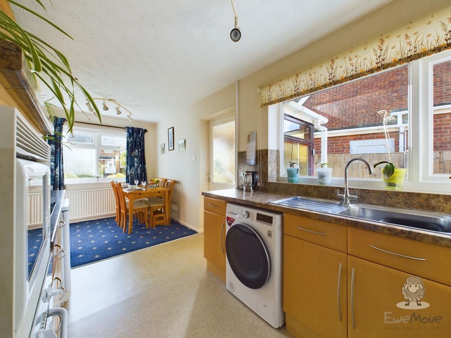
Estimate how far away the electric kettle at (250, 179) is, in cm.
222.7
